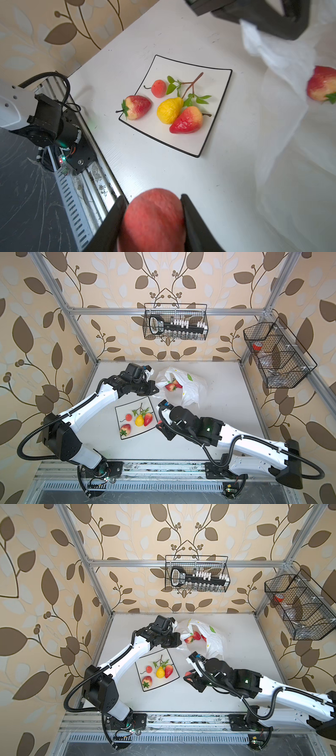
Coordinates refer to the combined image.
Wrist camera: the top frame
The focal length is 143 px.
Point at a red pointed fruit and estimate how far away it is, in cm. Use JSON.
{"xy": [187, 120], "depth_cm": 28.8}
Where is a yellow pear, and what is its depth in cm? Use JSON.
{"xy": [168, 110], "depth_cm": 30.7}
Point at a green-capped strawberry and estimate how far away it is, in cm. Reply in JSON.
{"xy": [137, 107], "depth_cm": 33.3}
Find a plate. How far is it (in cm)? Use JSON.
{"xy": [187, 142], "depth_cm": 31.7}
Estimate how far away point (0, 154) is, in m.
0.469
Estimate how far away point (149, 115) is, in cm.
37.1
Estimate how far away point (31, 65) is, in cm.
51.4
